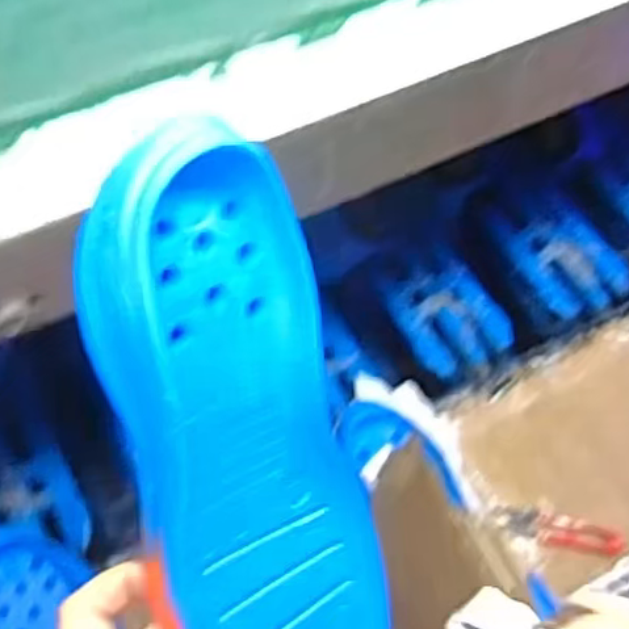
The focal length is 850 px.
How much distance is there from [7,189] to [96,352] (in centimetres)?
10.4

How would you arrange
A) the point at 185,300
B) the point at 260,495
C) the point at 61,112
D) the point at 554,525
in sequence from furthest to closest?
the point at 554,525, the point at 61,112, the point at 260,495, the point at 185,300

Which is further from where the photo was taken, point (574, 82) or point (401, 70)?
point (574, 82)

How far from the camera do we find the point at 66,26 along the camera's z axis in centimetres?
40.1

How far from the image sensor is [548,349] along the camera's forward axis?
2.465ft

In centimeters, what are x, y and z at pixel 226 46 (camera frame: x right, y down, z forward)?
(-4.1, -12.4, 39.7)

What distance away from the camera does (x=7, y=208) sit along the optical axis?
347 millimetres

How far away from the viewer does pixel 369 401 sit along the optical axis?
2.125ft

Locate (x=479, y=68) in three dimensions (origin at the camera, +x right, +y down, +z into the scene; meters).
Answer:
(0.079, -0.118, 0.413)

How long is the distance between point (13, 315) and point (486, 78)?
0.251 metres

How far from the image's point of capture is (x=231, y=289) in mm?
305

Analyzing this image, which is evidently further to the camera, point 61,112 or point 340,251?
point 340,251

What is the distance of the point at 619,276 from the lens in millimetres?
841

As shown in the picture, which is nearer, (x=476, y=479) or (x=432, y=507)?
(x=432, y=507)

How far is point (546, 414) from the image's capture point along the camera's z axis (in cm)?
70.9

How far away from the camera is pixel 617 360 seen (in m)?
0.739

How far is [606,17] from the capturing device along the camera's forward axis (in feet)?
1.416

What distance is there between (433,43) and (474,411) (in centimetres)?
38.7

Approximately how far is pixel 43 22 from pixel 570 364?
1.700 feet

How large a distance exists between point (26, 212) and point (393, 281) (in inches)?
20.67

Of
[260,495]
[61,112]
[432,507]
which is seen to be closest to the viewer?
[260,495]

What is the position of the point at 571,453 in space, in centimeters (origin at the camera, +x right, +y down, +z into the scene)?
(21.3, 11.5, 69.9)

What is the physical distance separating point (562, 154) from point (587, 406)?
0.284 m
